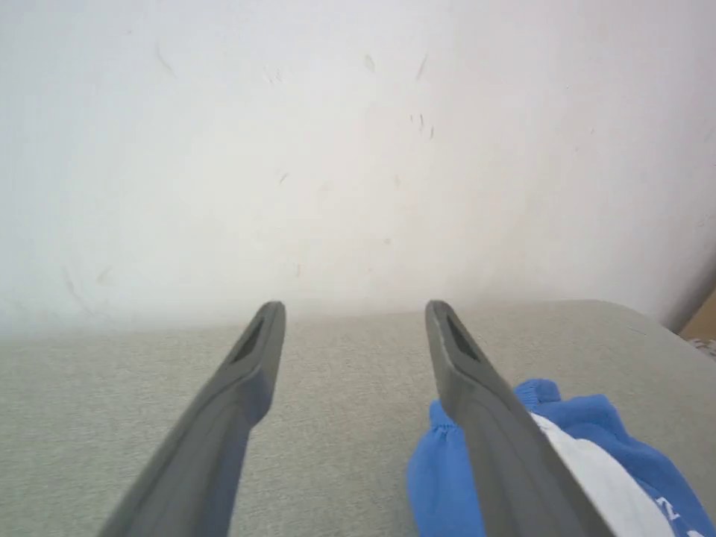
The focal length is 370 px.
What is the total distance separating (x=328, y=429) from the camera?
0.900 ft

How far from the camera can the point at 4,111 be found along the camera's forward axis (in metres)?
0.318

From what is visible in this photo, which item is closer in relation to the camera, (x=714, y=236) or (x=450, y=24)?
(x=450, y=24)

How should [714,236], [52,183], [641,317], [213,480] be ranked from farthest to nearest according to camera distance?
[714,236], [641,317], [52,183], [213,480]

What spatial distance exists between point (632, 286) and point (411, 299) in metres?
0.501

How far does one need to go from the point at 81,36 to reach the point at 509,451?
0.427 m

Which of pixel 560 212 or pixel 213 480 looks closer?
pixel 213 480

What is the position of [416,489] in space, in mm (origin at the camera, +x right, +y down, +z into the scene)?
(35, 133, 221)

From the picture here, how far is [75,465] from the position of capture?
8.82 inches

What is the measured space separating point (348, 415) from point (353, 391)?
27mm

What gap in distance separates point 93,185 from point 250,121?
171mm

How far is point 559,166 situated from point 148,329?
60.3cm

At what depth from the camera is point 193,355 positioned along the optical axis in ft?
1.094

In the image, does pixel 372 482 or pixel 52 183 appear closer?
pixel 372 482

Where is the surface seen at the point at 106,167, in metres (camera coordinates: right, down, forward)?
(-0.252, -0.101, 0.366)

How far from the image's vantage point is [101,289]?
1.417ft

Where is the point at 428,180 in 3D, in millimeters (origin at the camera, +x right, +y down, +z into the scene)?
(90, -113, 474)

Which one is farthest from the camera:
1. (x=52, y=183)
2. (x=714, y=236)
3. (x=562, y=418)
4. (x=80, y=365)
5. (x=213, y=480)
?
(x=714, y=236)

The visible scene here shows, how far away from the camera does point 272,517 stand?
21.3cm

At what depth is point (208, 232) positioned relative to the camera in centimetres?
43.2

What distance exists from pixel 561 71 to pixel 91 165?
544mm

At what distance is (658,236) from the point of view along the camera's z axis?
67.0 centimetres

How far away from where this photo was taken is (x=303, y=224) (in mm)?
459
